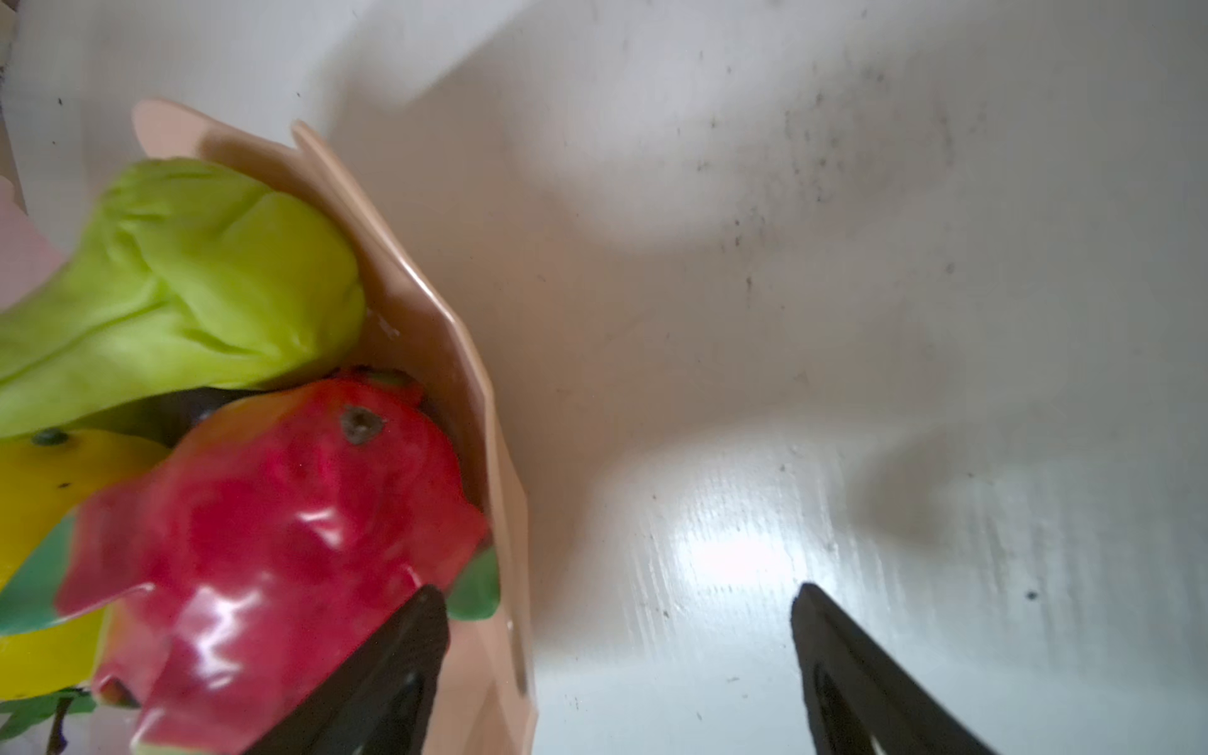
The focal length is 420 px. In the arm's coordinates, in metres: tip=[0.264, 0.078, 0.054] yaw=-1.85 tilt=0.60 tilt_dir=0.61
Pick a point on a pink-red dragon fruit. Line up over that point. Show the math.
Pink-red dragon fruit: pixel (262, 523)
Where the gripper would land: (674, 527)
Gap right in the picture ≈ -0.072 m
Gap up in the picture ≈ 0.017 m
Picture right, in the arm's axes = (cos(yaw), sin(yaw)) = (cos(-1.85), sin(-1.85)) = (-0.276, -0.961)
Picture up, in the arm's axes = (-sin(yaw), cos(yaw)) = (0.961, -0.276)
Move = gap right * picture right + gap up * picture up = -0.072 * (-0.276, -0.961) + 0.017 * (0.961, -0.276) = (0.036, 0.064) m
Target = tip + move = (0.264, 0.078) + (0.036, 0.064) = (0.300, 0.142) m
Distance to move = sqrt(0.036^2 + 0.064^2) = 0.073 m
Lined up already (within 0.02 m)? 0.073 >= 0.02, so no
